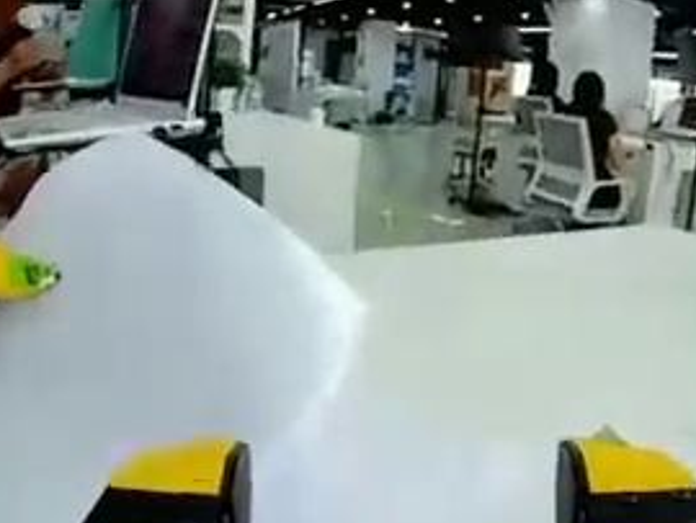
Question: I'm checking: the spot at pixel (413,467) further than 400 mm from the camera? Format: JSON
Answer: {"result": false}

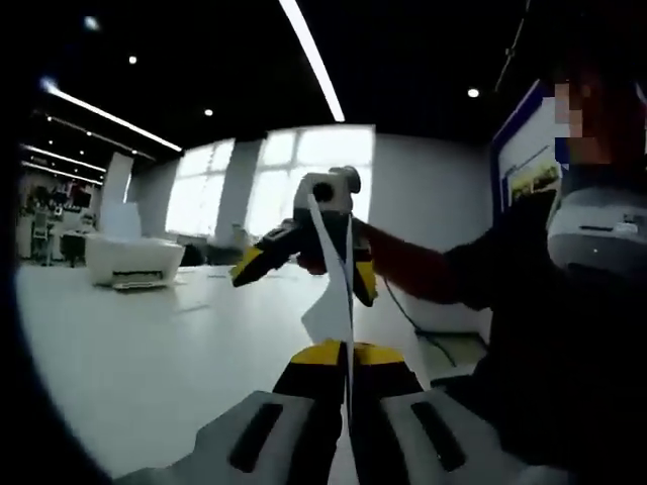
Question: I'm checking: the spot at pixel (318,140) further than 4000 mm from the camera? Format: JSON
Answer: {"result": false}

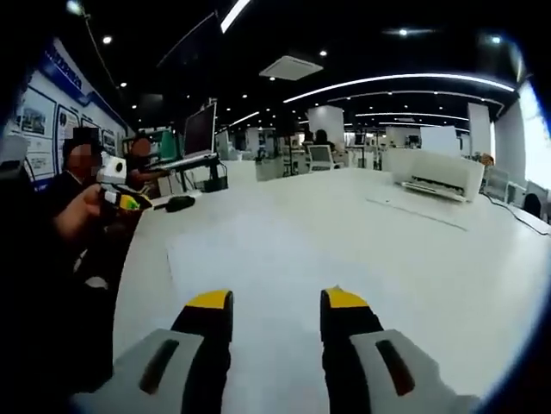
Question: I'm checking: the spot at pixel (256,323) further than 320 mm from the camera? Format: JSON
Answer: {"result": false}

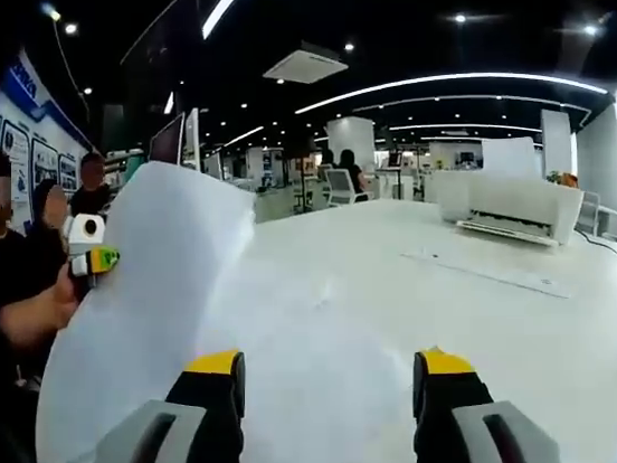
Question: I'm checking: the spot at pixel (193,152) further than 5700 mm from the camera? Format: JSON
Answer: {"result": false}

